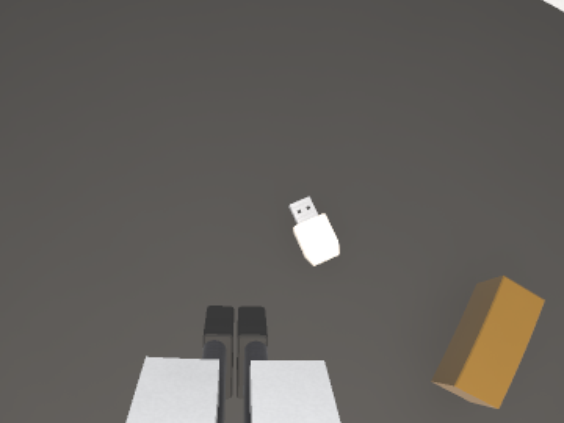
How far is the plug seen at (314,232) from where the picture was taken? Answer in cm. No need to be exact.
About 25 cm.
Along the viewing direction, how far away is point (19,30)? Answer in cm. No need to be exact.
29 cm.
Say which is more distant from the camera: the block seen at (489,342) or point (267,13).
I think point (267,13).
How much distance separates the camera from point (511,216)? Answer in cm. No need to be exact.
27 cm or so.
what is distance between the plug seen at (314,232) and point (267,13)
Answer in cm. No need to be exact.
Approximately 15 cm.
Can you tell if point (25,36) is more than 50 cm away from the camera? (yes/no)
no
